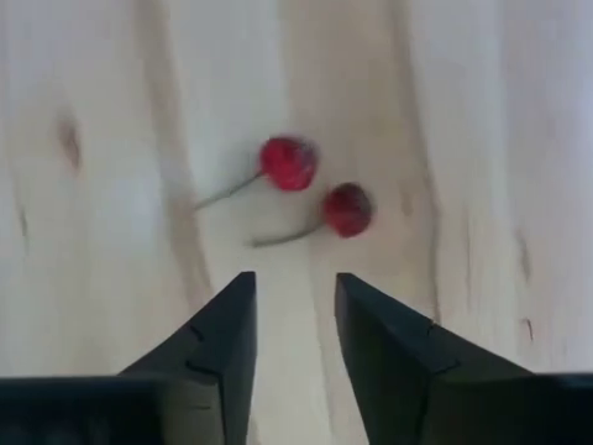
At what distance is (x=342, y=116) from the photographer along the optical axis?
16.9 cm

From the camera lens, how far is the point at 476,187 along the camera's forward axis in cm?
17.6

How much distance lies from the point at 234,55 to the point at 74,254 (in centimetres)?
11.0

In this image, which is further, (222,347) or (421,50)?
(421,50)

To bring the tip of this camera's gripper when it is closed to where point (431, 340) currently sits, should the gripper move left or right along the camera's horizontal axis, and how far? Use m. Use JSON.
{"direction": "right", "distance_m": 0.020}

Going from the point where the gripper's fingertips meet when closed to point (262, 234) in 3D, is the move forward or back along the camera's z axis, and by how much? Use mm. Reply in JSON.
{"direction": "forward", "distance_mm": 64}

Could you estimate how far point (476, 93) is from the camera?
0.559 feet

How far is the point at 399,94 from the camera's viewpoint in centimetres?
16.9

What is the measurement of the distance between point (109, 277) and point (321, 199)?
0.100 m

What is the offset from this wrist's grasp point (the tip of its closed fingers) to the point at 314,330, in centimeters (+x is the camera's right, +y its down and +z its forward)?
(0.5, 3.1, 7.2)

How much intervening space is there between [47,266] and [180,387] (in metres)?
0.169

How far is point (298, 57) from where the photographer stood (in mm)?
164

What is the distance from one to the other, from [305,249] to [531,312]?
0.345 ft

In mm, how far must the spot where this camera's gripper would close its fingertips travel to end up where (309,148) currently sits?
75

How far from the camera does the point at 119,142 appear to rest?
0.164 m

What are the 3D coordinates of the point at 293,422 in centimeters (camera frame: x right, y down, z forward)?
(-0.2, 9.3, 18.7)

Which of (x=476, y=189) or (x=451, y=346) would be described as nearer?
(x=451, y=346)

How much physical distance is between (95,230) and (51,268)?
0.090 ft

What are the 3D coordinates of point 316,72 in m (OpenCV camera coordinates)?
(0.008, -0.062, 0.165)

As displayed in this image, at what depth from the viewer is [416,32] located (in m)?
0.166

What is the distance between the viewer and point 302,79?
6.51 inches

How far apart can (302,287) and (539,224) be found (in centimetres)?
10.6

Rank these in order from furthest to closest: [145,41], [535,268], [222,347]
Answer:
[535,268]
[145,41]
[222,347]

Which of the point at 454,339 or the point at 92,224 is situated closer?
the point at 454,339

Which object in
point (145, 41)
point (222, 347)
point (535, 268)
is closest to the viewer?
point (222, 347)

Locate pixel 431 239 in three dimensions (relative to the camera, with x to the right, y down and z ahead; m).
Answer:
(0.058, 0.007, 0.178)

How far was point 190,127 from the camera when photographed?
165 mm
